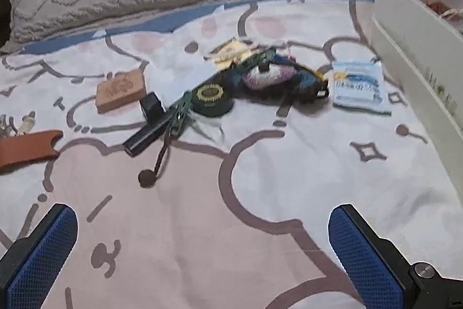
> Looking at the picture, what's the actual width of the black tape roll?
Around 4.7 cm
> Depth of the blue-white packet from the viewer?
Around 31.4 cm
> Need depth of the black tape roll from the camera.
Around 33.0 cm
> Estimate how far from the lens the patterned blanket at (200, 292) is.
Around 19.4 cm
